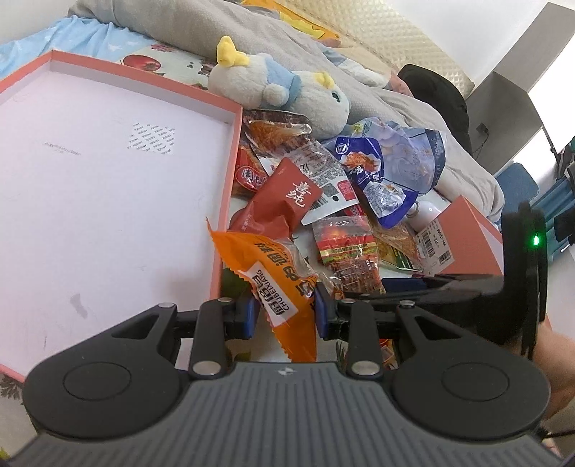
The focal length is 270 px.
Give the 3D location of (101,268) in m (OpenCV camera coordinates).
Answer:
(-0.127, 0.029, 0.151)

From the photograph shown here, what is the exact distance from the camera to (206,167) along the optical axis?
267 mm

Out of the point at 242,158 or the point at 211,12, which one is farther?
the point at 211,12

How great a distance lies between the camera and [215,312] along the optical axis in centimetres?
9.2

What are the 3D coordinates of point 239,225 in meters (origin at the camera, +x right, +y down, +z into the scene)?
(-0.042, -0.001, 0.235)

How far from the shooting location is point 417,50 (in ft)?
4.759

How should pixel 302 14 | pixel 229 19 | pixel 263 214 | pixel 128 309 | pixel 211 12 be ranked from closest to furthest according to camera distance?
pixel 128 309, pixel 263 214, pixel 211 12, pixel 229 19, pixel 302 14

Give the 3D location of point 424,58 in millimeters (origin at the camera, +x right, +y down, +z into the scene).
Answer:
(997, -1211, 1483)

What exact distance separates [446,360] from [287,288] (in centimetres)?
8.5

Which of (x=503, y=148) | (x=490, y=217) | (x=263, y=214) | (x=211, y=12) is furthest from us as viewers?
(x=503, y=148)

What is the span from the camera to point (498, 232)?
0.398m

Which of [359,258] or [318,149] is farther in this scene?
[318,149]

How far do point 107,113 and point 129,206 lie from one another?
5.51 inches

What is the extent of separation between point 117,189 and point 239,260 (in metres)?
0.142

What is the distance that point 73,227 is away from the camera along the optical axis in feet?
0.501

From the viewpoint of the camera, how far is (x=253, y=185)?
269 millimetres

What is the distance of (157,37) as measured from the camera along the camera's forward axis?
40.5cm

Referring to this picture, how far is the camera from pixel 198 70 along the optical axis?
40.2 cm

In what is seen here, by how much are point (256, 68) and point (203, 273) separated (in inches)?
10.63

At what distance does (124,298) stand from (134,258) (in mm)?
32

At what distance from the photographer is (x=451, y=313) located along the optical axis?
0.143 meters

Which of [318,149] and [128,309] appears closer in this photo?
[128,309]

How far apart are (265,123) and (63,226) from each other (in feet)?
0.879
